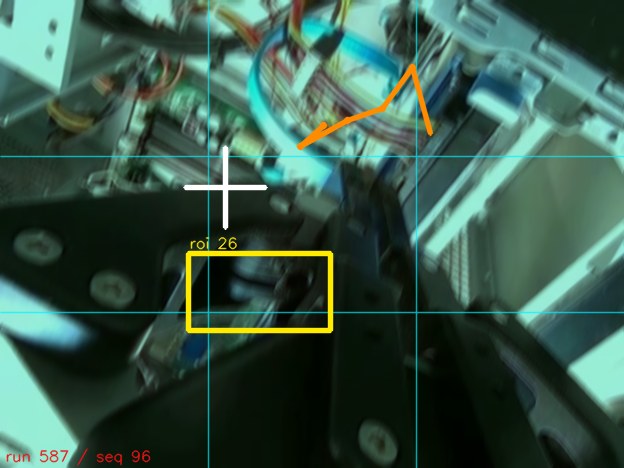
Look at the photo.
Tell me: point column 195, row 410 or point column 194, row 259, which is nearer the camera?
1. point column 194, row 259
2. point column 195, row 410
2. point column 195, row 410
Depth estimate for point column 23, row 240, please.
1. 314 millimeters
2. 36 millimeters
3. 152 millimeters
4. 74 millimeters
4. 74 millimeters
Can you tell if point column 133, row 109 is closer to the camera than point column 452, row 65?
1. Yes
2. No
2. No
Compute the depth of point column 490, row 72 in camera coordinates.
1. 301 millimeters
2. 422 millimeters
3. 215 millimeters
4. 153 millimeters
4. 153 millimeters
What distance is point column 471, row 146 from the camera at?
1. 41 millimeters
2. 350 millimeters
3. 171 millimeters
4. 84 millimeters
3. 171 millimeters
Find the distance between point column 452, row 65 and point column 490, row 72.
15 millimeters
